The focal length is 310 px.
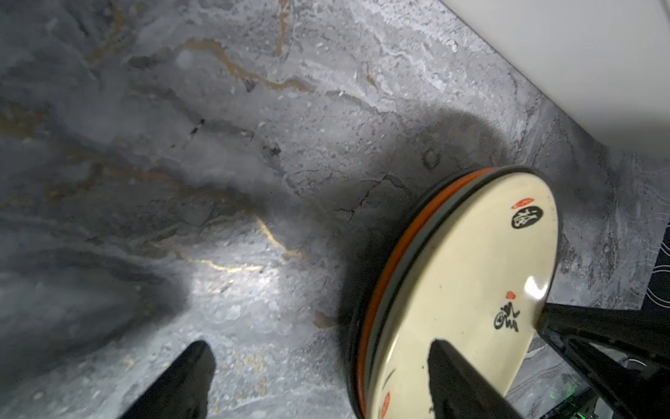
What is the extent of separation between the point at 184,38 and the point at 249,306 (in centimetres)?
9.3

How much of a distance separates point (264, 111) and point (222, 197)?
32mm

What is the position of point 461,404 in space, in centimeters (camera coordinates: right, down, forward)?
(3.0, 4.4, 8.0)

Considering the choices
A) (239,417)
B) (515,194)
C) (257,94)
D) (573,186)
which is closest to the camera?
(257,94)

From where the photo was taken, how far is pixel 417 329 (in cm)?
15.2

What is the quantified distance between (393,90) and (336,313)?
0.102m

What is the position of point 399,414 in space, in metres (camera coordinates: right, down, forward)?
(0.031, 0.093, 0.163)

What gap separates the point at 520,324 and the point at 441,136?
148mm

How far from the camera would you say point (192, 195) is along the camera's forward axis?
10.1cm

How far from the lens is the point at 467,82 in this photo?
0.541 ft

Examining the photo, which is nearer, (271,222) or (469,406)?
(469,406)

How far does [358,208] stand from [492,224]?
7.4 cm

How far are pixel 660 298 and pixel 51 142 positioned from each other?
2.762 ft

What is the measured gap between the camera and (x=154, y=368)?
4.40 inches

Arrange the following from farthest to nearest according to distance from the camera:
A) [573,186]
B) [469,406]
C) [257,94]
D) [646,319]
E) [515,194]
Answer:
1. [573,186]
2. [646,319]
3. [515,194]
4. [257,94]
5. [469,406]

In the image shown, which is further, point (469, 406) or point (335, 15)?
point (335, 15)

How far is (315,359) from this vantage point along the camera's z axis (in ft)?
0.514

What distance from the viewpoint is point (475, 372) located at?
0.265 ft

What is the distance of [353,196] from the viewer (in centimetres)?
14.1

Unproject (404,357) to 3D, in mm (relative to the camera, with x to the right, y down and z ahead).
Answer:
(32, 63, 150)

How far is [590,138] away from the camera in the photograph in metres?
0.281

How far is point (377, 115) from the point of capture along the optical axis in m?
0.136
